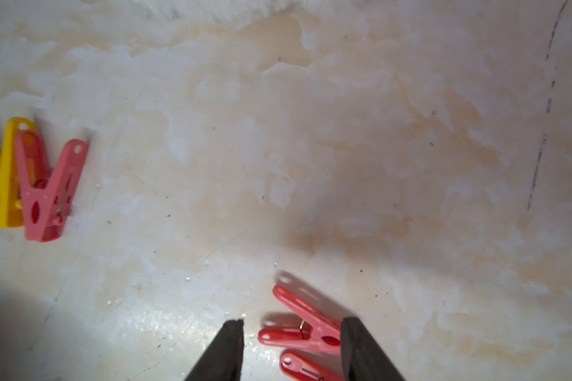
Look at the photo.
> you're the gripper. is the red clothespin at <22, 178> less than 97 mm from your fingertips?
nope
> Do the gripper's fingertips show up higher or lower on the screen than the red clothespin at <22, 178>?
lower
